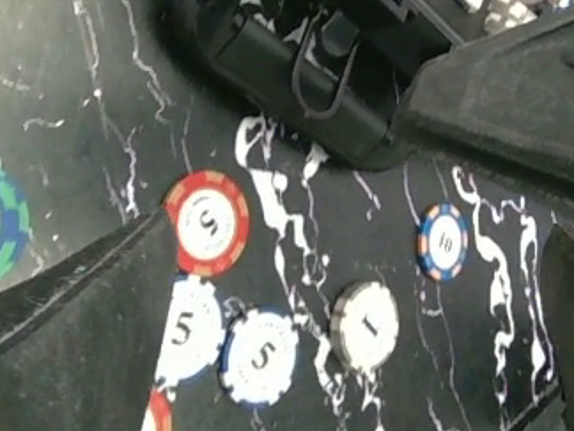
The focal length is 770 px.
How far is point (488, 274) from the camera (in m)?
0.434
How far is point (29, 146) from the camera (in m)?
0.244
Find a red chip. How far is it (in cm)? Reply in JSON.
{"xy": [208, 201], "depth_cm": 29.2}
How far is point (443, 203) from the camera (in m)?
0.406
